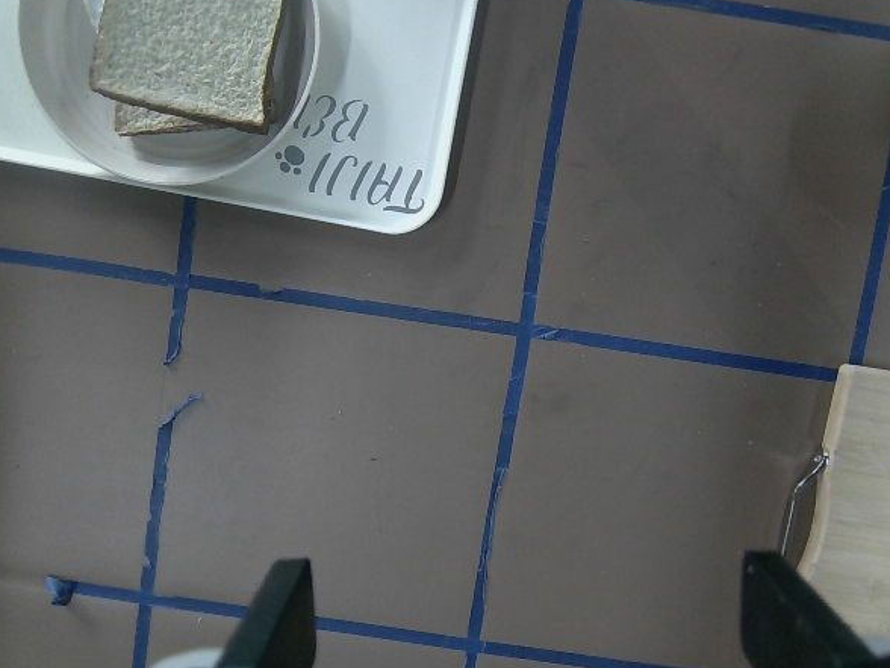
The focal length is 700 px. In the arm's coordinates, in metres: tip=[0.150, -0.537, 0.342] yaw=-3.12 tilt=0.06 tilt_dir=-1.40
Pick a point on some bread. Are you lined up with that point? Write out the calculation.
Bread: at (189, 20)
Going straight down, the gripper lands at: (493, 380)
Gap right in the image ≈ -0.187 m
Gap up in the image ≈ 0.235 m
Image right, in the arm's axes = (cos(yaw), sin(yaw)) = (cos(-3.12), sin(-3.12)) = (-1.000, -0.022)
Image up, in the arm's axes = (-sin(yaw), cos(yaw)) = (0.022, -1.000)
Move = gap right × image right + gap up × image up = -0.187 × (-1.000, -0.022) + 0.235 × (0.022, -1.000) = (0.192, -0.231) m
New position = tip + move = (0.150, -0.537) + (0.192, -0.231) = (0.342, -0.768) m
Length of the move = √(0.192² + (-0.231)²) = 0.300 m
Lined up (within 0.02 m)? 0.300 ≥ 0.02, so no
